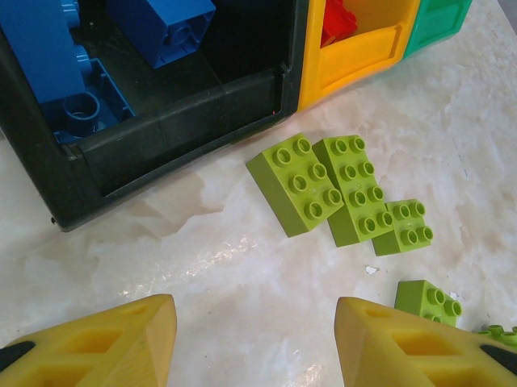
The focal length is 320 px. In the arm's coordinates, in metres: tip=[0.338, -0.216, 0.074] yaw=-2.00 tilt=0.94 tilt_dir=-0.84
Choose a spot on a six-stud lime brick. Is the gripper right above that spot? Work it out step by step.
Six-stud lime brick: at (287, 172)
Going straight down, the gripper lands at: (191, 314)
Offset right in the image ≈ 0.039 m
Offset up in the image ≈ 0.071 m
Image right, in the arm's axes = (cos(yaw), sin(yaw)) = (cos(-2.00), sin(-2.00)) = (-0.416, -0.909)
Image up, in the arm's axes = (-sin(yaw), cos(yaw)) = (0.909, -0.416)
Move = offset right × image right + offset up × image up = 0.039 × (-0.416, -0.909) + 0.071 × (0.909, -0.416) = (0.048, -0.065) m
Goal = tip + move = (0.338, -0.216) + (0.048, -0.065) = (0.386, -0.281) m
Distance to move = √(0.048² + (-0.065)²) = 0.081 m
Lined up (within 0.02 m)? 0.081 ≥ 0.02, so no
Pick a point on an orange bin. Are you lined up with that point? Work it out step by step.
Orange bin: at (377, 44)
Going straight down, the gripper lands at: (191, 314)
Offset right in the image ≈ 0.091 m
Offset up in the image ≈ 0.161 m
Image right, in the arm's axes = (cos(yaw), sin(yaw)) = (cos(-2.00), sin(-2.00)) = (-0.416, -0.909)
Image up, in the arm's axes = (-sin(yaw), cos(yaw)) = (0.909, -0.416)
Move = offset right × image right + offset up × image up = 0.091 × (-0.416, -0.909) + 0.161 × (0.909, -0.416) = (0.108, -0.150) m
Goal = tip + move = (0.338, -0.216) + (0.108, -0.150) = (0.446, -0.366) m
Distance to move = √(0.108² + (-0.150)²) = 0.185 m
Lined up (within 0.02 m)? 0.185 ≥ 0.02, so no
